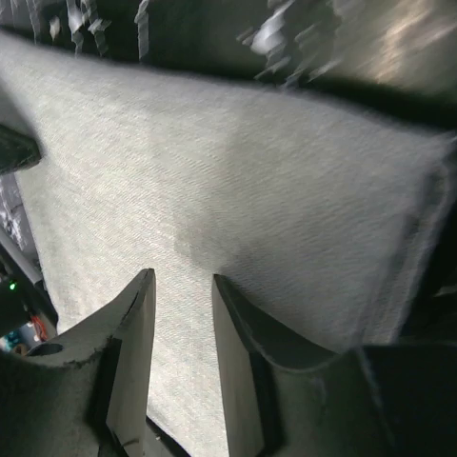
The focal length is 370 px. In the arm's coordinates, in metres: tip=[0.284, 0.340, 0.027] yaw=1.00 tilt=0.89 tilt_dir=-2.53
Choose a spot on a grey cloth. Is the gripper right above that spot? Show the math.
Grey cloth: pixel (312, 200)
Spot straight below the gripper: (196, 271)
Error right in the image ~ 0.044 m
Error up in the image ~ 0.051 m
Image right, in the arm's axes = (cos(yaw), sin(yaw)) = (cos(1.00), sin(1.00)) = (0.540, 0.841)
Image up, in the arm's axes = (-sin(yaw), cos(yaw)) = (-0.841, 0.540)
Move = error right * image right + error up * image up = 0.044 * (0.540, 0.841) + 0.051 * (-0.841, 0.540) = (-0.019, 0.065) m
New position = tip + move = (0.284, 0.340) + (-0.019, 0.065) = (0.265, 0.405) m
Length of the move = sqrt((-0.019)**2 + 0.065**2) = 0.068 m
Lined up (within 0.02 m)? 0.068 >= 0.02, so no
